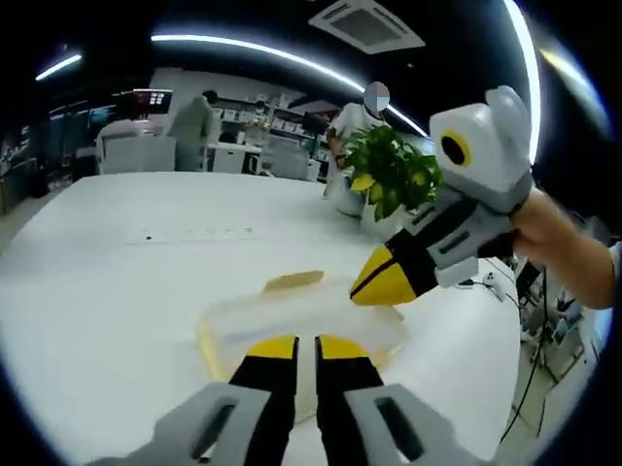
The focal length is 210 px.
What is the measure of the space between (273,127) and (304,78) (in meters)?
1.588

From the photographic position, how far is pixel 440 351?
9.04 inches

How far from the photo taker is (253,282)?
11.26 inches

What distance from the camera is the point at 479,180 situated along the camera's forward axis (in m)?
0.098

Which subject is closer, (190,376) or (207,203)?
(190,376)

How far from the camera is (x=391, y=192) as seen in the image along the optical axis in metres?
0.482

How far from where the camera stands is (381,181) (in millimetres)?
475

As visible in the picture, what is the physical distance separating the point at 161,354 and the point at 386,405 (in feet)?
0.676

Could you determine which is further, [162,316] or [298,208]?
[298,208]

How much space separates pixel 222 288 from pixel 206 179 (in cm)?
62.5

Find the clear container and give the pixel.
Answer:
[301,325]

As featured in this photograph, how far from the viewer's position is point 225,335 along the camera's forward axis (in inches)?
7.71

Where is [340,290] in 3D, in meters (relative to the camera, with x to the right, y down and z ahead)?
(0.052, 0.080, 0.320)

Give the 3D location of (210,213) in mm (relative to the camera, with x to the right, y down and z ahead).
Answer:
(-236, -66, 455)

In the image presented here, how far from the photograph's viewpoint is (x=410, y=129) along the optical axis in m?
4.370

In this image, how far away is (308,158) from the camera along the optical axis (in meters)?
2.549

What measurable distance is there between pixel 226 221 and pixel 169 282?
22.6cm

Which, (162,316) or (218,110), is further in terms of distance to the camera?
(218,110)

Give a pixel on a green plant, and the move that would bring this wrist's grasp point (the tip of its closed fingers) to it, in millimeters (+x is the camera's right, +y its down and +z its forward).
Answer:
(389, 175), offset (208, -216, 349)

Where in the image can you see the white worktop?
(117, 282)
